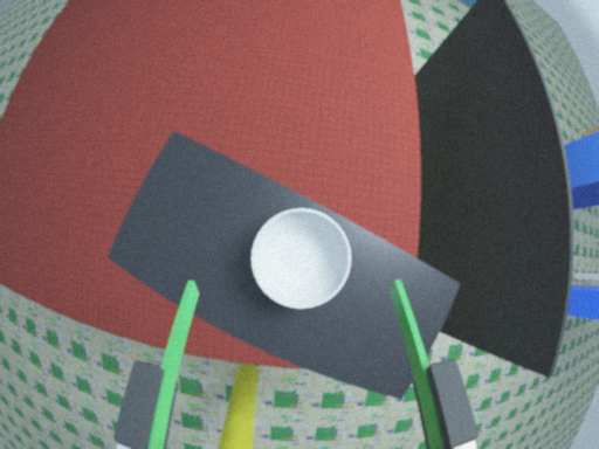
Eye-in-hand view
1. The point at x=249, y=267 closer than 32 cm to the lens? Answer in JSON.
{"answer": false}
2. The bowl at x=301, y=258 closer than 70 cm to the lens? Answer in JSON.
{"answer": true}
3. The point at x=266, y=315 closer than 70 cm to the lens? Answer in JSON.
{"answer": true}
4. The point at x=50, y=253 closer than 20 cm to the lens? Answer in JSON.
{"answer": false}
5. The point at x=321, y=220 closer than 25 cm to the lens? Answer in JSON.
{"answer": false}
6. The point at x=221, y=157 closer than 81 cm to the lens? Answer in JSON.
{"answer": true}
